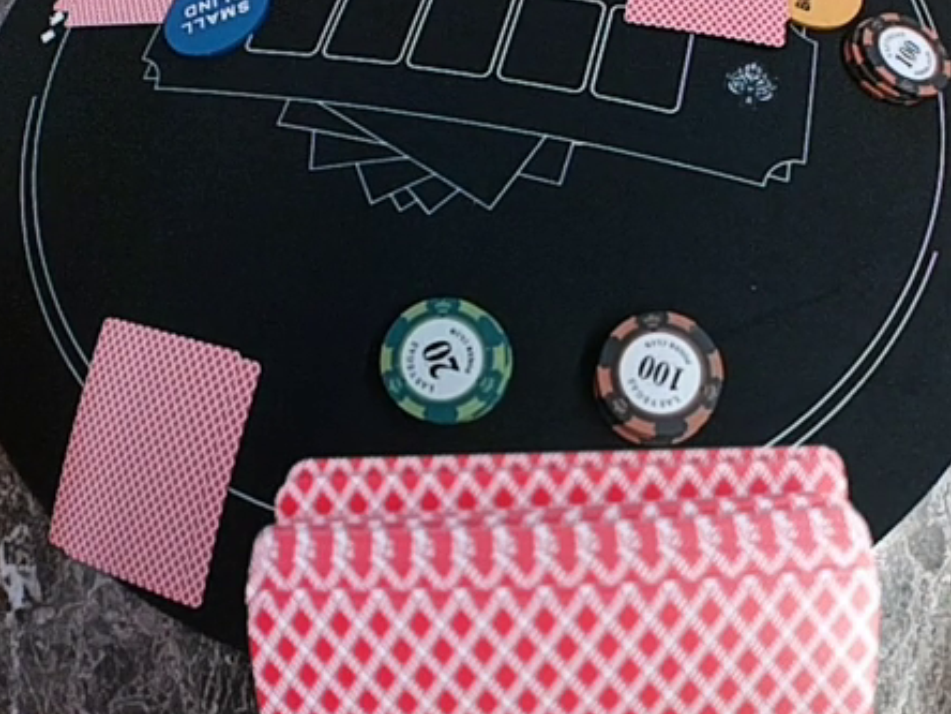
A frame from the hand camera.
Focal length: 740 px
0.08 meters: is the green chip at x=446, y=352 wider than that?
No

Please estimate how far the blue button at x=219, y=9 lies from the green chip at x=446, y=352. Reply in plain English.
The distance from the blue button at x=219, y=9 to the green chip at x=446, y=352 is 0.185 meters.

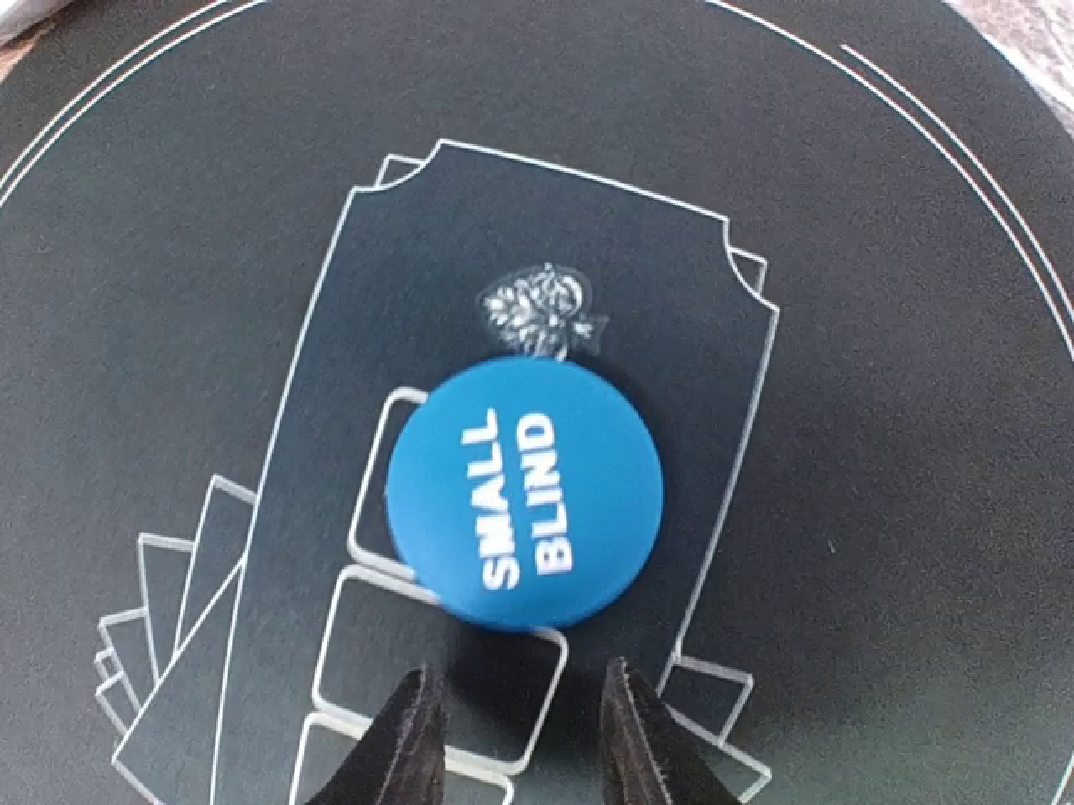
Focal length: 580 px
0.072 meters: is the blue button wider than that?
No

